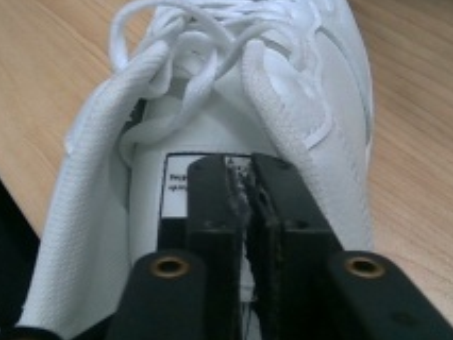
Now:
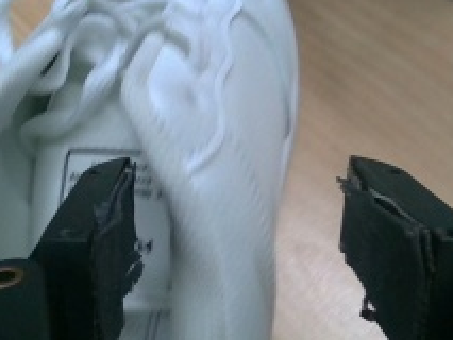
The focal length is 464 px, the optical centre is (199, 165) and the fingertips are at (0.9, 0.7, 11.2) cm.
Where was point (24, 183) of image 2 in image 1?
[122, 191]
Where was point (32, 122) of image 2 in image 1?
[132, 130]
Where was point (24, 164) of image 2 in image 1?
[122, 172]
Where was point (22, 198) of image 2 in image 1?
[121, 205]
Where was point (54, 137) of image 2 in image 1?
[152, 143]
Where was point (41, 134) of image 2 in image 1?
[139, 143]
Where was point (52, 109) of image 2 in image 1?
[148, 119]
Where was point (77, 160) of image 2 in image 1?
[176, 162]
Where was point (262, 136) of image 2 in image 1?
[353, 134]
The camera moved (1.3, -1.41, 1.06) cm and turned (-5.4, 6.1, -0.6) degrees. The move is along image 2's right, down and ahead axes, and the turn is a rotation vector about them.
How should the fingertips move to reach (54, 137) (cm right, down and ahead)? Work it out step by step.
Same point in image 1: (152, 143)
Lens distortion: small
With the camera's turn undone = (152, 143) rotated by (5.4, -6.1, 0.6) degrees = (101, 97)
Disparity in x = 101 - 54 = 47 px
Pixels from centre = 101 - 199 = -98 px
Depth = (focal length × move right - pixels from centre × move ahead) / disparity = (464 × 1.3 - (-98) × 1.06) / 47 = (603.2 - (-103.88)) / 47 = 707.08 / 47 = 15.0 cm
Right of the camera = (x - centre x) × depth / focal length = (54 - 199) × 15.0 / 464 = -4.7 cm
Down from the camera = (y - centre y) × depth / focal length = (137 - 165) × 15.0 / 464 = -0.9 cm
From the fingertips = (right, down, depth) - fingertips = (-4.7, -0.9, 15.0) - (0.9, 0.7, 11.2) = (-5.6, -1.6, 3.8) cm
Would the fingertips close on that exact spot? no
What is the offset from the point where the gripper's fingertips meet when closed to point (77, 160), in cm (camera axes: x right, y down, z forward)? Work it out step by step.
Same point in image 1: (176, 162)
Lens distortion: small
With the camera's turn undone = (176, 162) rotated by (5.4, -6.1, 0.6) degrees = (126, 117)
Disparity in x = 126 - 77 = 49 px
Pixels from centre = 126 - 199 = -73 px
Depth = (focal length × move right - pixels from centre × move ahead) / disparity = (464 × 1.3 - (-73) × 1.06) / 49 = (603.2 - (-77.38)) / 49 = 680.58 / 49 = 13.9 cm
Right of the camera = (x - centre x) × depth / focal length = (77 - 199) × 13.9 / 464 = -3.7 cm
Down from the camera = (y - centre y) × depth / focal length = (160 - 165) × 13.9 / 464 = -0.1 cm
From the fingertips = (right, down, depth) - fingertips = (-3.7, -0.1, 13.9) - (0.9, 0.7, 11.2) = (-4.6, -0.8, 2.7) cm
Would the fingertips close on that exact spot? no
